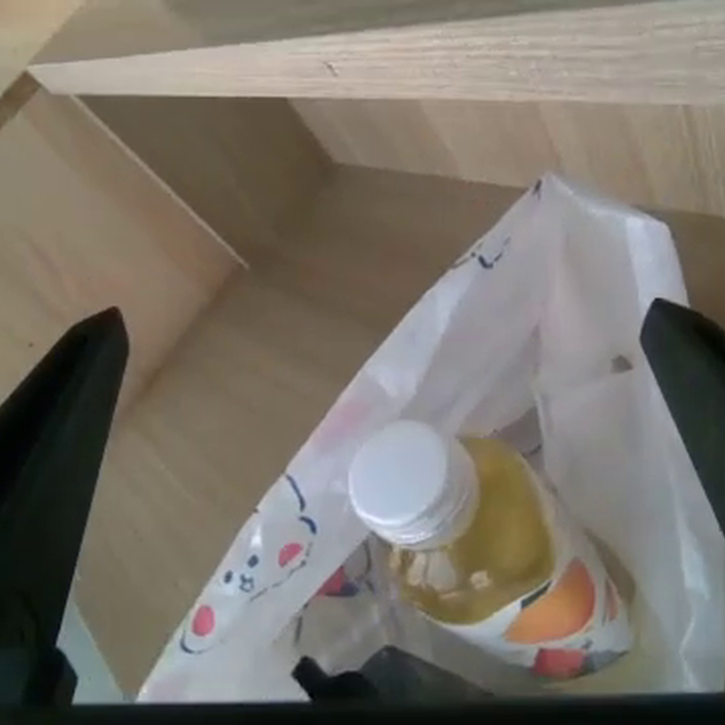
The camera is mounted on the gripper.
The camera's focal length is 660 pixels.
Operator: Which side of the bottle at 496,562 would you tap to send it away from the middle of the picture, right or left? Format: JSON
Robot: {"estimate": "left"}
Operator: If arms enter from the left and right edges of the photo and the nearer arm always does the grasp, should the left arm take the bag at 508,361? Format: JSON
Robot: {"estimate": "no"}
